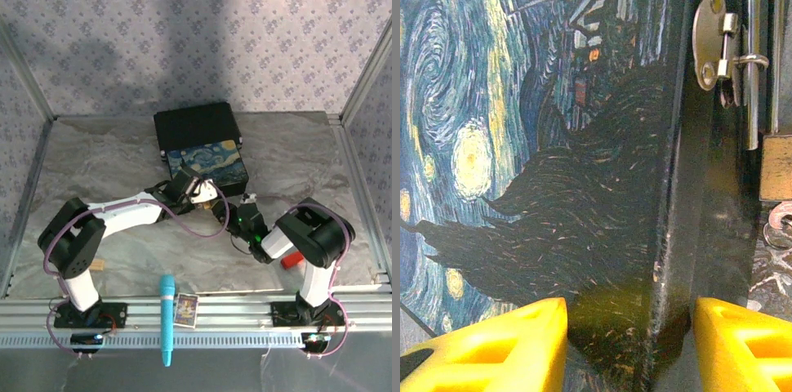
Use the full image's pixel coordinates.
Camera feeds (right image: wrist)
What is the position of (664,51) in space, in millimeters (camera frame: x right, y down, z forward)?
(15, -32, 71)

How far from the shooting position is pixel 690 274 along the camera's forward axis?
0.273 feet

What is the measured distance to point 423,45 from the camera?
158mm

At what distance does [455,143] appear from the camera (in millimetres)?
140

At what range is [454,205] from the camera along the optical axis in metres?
0.142

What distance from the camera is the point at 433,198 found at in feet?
0.512

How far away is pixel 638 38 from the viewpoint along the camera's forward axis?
7.5 centimetres

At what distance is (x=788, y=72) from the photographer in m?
0.125

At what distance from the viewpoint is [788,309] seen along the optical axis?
12.7 cm

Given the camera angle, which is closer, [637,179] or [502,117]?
[637,179]

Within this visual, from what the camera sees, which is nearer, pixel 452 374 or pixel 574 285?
pixel 452 374

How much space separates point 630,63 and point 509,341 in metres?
0.070

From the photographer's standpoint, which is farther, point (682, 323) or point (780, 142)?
point (780, 142)

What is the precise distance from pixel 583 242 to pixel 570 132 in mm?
31

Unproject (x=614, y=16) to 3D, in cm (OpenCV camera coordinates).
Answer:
(0.5, -4.5, 7.9)

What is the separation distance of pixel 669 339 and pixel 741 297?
0.067 metres

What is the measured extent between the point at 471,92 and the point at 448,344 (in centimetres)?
9.6
